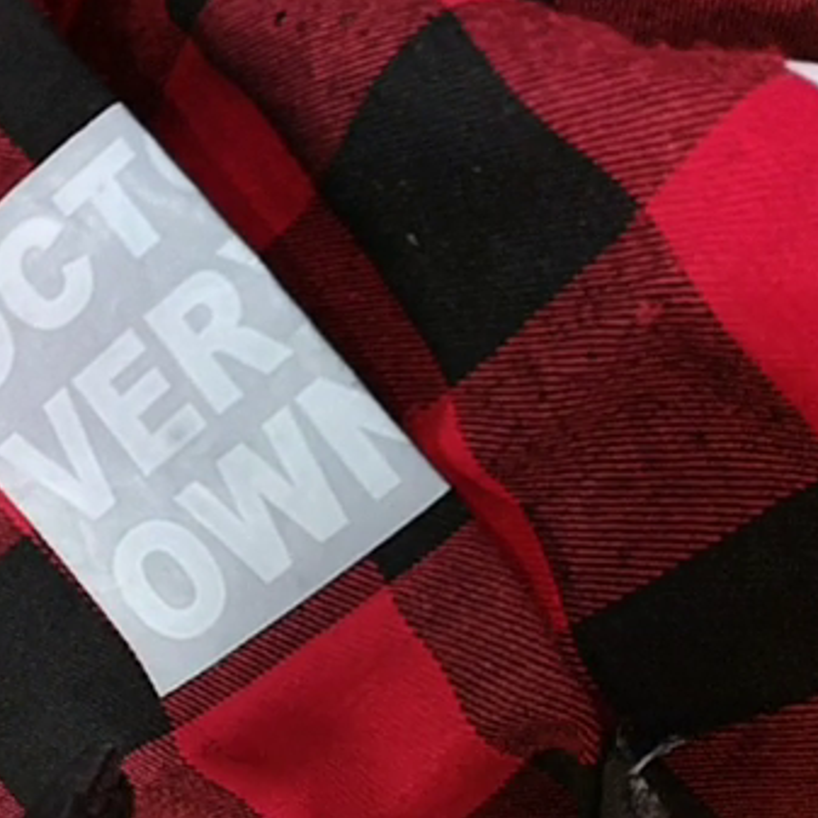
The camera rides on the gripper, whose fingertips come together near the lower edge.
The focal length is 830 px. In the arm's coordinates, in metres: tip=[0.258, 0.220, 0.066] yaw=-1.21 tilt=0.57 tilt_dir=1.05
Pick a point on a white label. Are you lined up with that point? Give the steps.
White label: at (120, 362)
Going straight down, the gripper lands at: (370, 768)
Error right in the image ≈ -0.035 m
Error up in the image ≈ 0.053 m
Image right, in the arm's axes = (cos(yaw), sin(yaw)) = (cos(-1.21), sin(-1.21)) = (0.353, -0.936)
Image up, in the arm's axes = (-sin(yaw), cos(yaw)) = (0.936, 0.353)
Move = error right × image right + error up × image up = -0.035 × (0.353, -0.936) + 0.053 × (0.936, 0.353) = (0.037, 0.051) m
Goal = tip + move = (0.258, 0.220) + (0.037, 0.051) = (0.295, 0.271) m
Distance to move = √(0.037² + 0.051²) = 0.063 m
Lined up (within 0.02 m)? 0.063 ≥ 0.02, so no
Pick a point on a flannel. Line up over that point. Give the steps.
Flannel: at (741, 326)
Going straight down, the gripper lands at: (370, 768)
Error right in the image ≈ 0.043 m
Error up in the image ≈ 0.055 m
Image right, in the arm's axes = (cos(yaw), sin(yaw)) = (cos(-1.21), sin(-1.21)) = (0.353, -0.936)
Image up, in the arm's axes = (-sin(yaw), cos(yaw)) = (0.936, 0.353)
Move = error right × image right + error up × image up = 0.043 × (0.353, -0.936) + 0.055 × (0.936, 0.353) = (0.067, -0.021) m
Goal = tip + move = (0.258, 0.220) + (0.067, -0.021) = (0.325, 0.199) m
Distance to move = √(0.067² + (-0.021)²) = 0.070 m
Lined up to begin with (within 0.02 m)? 0.070 ≥ 0.02, so no
